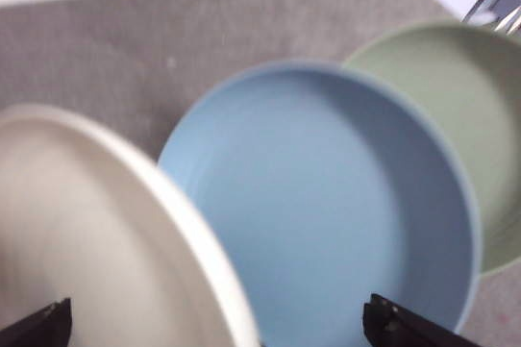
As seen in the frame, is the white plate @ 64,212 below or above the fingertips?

Above

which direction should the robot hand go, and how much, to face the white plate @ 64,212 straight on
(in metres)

Left: 0.072 m; up: 0.005 m

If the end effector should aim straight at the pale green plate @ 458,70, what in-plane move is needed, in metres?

Right: 0.175 m; up: 0.064 m

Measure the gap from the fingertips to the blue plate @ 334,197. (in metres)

0.146 m

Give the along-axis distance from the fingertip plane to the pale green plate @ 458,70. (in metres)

0.227 m

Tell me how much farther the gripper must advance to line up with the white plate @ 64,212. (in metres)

0.076 m

